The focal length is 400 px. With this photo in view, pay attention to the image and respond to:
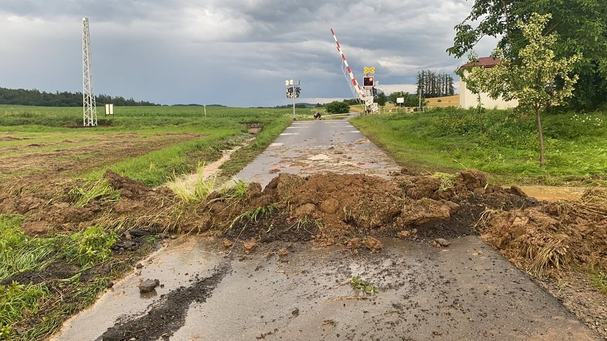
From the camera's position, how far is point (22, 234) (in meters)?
5.77

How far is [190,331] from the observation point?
3623 mm

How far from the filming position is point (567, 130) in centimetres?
1507

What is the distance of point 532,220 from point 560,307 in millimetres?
1915

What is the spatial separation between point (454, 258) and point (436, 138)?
1308 cm

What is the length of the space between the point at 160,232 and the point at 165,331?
10.2ft

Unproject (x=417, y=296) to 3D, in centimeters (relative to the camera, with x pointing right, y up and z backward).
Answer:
(116, -128, -408)

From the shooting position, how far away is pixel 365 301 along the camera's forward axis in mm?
4023

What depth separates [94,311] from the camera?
407 centimetres

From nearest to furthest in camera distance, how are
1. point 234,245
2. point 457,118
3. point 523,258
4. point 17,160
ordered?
point 523,258, point 234,245, point 17,160, point 457,118

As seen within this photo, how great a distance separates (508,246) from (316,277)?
253 centimetres

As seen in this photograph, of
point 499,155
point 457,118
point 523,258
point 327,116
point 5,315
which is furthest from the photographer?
point 327,116

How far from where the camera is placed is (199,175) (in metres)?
7.71

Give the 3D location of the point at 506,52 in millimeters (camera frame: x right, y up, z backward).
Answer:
(8590, 5012, -17000)

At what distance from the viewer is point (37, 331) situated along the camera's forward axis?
364cm

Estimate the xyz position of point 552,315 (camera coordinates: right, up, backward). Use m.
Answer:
(2.21, -1.29, -3.57)

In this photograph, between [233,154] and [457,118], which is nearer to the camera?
[233,154]

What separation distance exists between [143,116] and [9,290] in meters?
55.4

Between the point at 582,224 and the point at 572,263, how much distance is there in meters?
0.94

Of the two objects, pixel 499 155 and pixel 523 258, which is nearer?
pixel 523 258

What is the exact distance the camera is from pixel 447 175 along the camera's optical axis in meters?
7.14

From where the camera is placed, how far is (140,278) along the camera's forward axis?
487 cm

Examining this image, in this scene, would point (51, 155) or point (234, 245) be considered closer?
point (234, 245)
